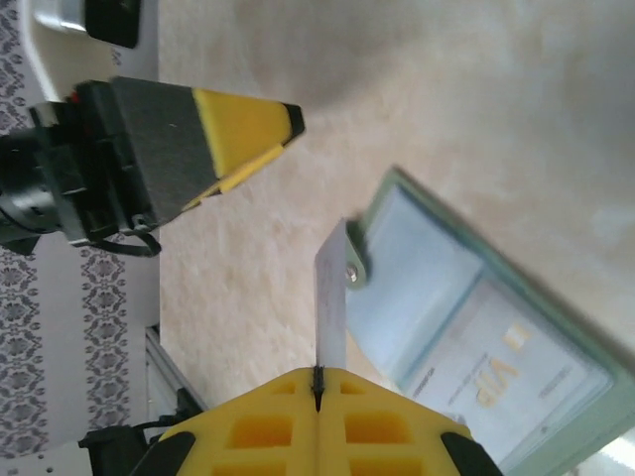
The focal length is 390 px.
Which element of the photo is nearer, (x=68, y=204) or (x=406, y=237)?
(x=68, y=204)

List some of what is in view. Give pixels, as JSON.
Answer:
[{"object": "credit card", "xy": [330, 297]}]

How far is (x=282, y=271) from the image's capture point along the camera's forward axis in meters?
0.34

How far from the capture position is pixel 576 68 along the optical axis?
0.499ft

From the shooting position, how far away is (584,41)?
0.491 ft

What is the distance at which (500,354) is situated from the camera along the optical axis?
18.0 centimetres

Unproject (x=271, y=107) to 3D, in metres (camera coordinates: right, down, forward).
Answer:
(-0.020, -0.057, 0.165)

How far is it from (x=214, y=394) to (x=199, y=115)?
419 mm

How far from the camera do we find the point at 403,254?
0.728 feet

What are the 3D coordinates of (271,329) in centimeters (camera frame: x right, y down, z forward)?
(-4.3, 8.1, 36.0)

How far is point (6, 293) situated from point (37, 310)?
0.170 feet

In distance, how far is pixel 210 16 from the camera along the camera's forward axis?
427 mm

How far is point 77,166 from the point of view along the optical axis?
0.15 m

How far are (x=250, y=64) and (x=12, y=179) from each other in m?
0.24

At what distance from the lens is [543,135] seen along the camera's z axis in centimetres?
16.4

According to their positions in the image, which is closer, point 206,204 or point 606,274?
point 606,274

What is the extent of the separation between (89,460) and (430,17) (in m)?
0.50

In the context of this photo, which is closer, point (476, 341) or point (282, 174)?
point (476, 341)
